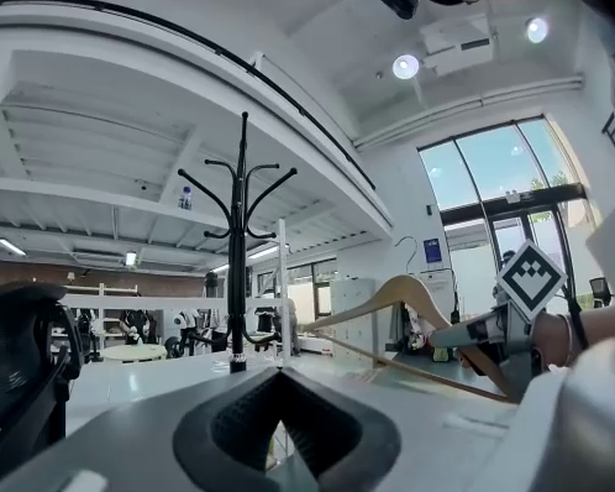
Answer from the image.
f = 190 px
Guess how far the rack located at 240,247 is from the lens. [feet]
Around 1.7 feet.
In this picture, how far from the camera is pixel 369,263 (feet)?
Around 13.4 feet.
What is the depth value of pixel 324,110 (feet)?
Around 11.6 feet.
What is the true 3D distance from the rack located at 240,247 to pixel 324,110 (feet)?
Around 13.6 feet.
